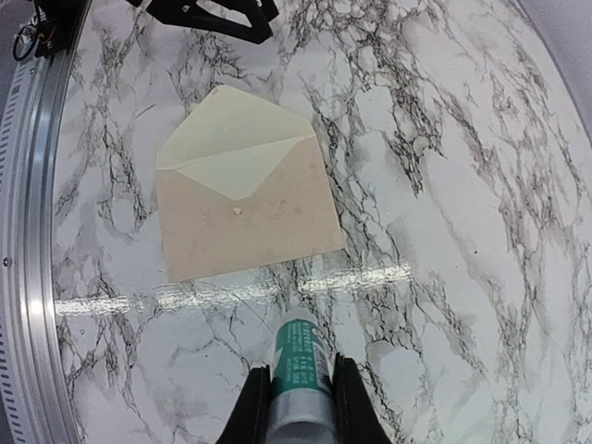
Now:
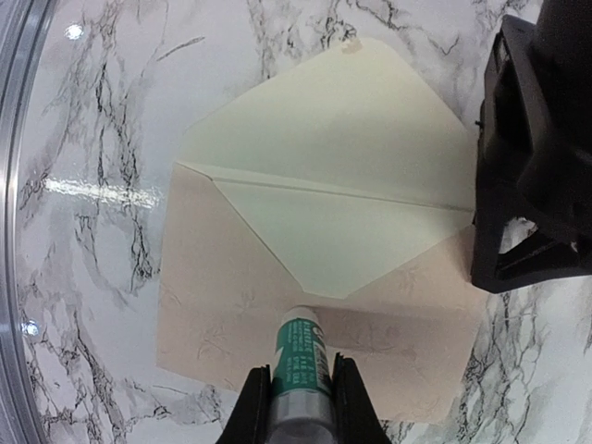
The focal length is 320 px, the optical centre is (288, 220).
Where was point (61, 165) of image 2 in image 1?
[85, 180]
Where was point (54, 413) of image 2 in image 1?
[78, 366]
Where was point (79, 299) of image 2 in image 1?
[101, 251]
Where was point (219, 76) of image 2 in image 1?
[167, 118]
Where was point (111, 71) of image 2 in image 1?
[110, 128]
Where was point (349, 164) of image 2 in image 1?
[230, 137]
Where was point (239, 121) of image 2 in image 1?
[179, 134]
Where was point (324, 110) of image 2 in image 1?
[215, 120]
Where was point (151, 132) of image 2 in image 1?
[138, 150]
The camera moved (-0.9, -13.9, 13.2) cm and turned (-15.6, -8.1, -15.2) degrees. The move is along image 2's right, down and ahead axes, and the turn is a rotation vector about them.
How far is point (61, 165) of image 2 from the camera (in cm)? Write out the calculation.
Same point in image 1: (85, 180)
Lens distortion: too large to triangulate
Depth: about 15.7 cm
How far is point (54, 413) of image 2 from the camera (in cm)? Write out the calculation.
Same point in image 1: (78, 366)
Lens distortion: too large to triangulate
Depth: about 17.5 cm
